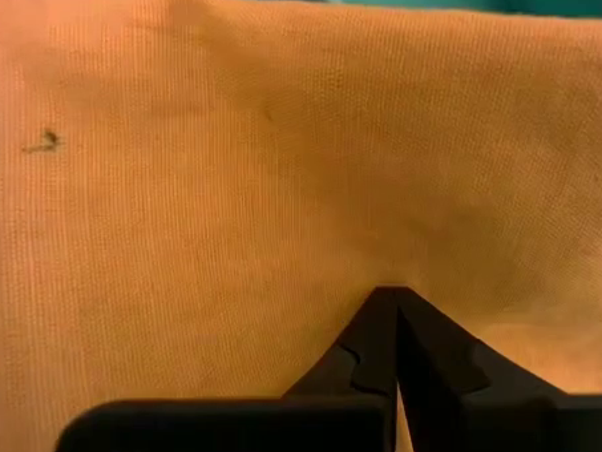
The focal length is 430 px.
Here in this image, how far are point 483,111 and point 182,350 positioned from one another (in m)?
0.089

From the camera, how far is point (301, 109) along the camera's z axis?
0.098m

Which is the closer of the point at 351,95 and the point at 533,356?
the point at 351,95

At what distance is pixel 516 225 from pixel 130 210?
0.302 ft

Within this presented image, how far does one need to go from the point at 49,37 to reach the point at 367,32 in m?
0.068

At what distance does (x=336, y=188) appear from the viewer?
10.5 cm

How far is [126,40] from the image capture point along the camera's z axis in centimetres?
9.8

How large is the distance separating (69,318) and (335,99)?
0.252 ft

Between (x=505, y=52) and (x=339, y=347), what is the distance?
0.232 ft

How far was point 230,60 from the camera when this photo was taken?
3.82 inches

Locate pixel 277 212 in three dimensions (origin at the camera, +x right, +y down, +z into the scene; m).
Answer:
(-0.005, -0.003, 0.105)

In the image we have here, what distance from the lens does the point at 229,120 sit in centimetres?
10.2

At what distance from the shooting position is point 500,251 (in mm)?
105

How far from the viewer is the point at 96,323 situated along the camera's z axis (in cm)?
10.3

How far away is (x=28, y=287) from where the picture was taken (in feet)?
0.328

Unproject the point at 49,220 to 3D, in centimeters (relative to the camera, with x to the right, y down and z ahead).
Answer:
(-5.5, -0.1, 10.0)

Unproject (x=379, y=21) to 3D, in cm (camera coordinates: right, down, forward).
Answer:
(1.6, -4.3, 8.8)

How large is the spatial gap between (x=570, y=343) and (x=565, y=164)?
5.6 cm

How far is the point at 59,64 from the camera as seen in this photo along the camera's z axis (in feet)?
0.323

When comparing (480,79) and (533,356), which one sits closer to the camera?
(480,79)
